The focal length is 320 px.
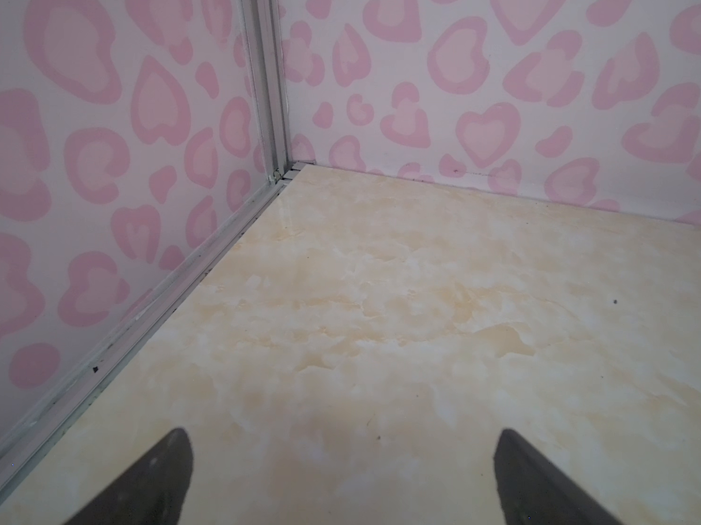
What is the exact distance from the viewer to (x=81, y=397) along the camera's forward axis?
22.2 cm

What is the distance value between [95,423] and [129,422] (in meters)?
0.021

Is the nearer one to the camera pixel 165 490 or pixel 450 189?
pixel 165 490

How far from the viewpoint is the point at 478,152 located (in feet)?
1.402

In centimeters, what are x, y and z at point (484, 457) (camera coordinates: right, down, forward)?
(7.9, 10.8, 18.9)

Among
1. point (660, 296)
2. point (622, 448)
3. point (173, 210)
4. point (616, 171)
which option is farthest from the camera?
point (616, 171)

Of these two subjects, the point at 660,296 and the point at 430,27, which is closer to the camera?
the point at 660,296

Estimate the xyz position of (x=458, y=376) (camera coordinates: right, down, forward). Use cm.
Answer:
(7.6, 7.6, 22.6)

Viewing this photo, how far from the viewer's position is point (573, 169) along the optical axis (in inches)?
15.97

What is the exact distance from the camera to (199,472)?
0.586ft

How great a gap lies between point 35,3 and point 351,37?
300 millimetres

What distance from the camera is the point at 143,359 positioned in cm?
23.1

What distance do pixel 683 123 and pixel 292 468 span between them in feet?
1.606

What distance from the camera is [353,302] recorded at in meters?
0.275

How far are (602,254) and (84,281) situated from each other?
490 mm

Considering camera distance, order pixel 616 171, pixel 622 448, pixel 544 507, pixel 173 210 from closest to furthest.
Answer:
pixel 544 507, pixel 622 448, pixel 173 210, pixel 616 171

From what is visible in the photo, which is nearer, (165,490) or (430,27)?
(165,490)

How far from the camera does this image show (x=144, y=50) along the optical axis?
28.2 cm

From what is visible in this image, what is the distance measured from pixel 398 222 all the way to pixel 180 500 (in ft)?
1.021

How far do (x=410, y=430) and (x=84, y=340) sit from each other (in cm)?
29.2

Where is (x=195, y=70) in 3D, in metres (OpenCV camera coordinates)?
(-0.168, -0.195, 0.340)

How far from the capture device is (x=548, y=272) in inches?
12.06

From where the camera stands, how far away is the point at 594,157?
1.283 feet
